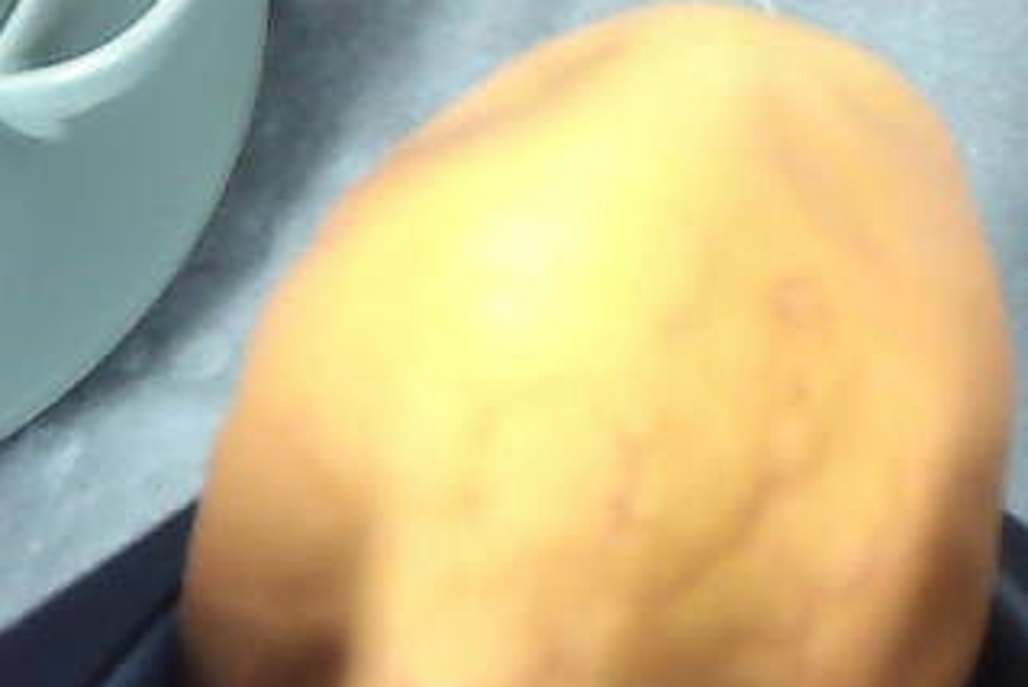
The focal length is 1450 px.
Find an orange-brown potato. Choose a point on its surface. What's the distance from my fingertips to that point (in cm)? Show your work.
Where the fingertips would meet: pixel (588, 501), depth ≈ 13.4 cm
Orange-brown potato: pixel (613, 517), depth ≈ 9.0 cm
Ahead = object depth − fingertip depth = 9.0 − 13.4 = -4.4 cm
Right of the fingertips ≈ 0.2 cm
Down from the fingertips ≈ -0.7 cm
Straight-line distance = √(ahead² + right² + down²) = √((-4.4)² + 0.2² + (-0.7)²) = 4.5 cm
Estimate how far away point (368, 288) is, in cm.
9.9
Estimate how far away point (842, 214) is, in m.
0.101
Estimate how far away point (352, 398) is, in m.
0.098
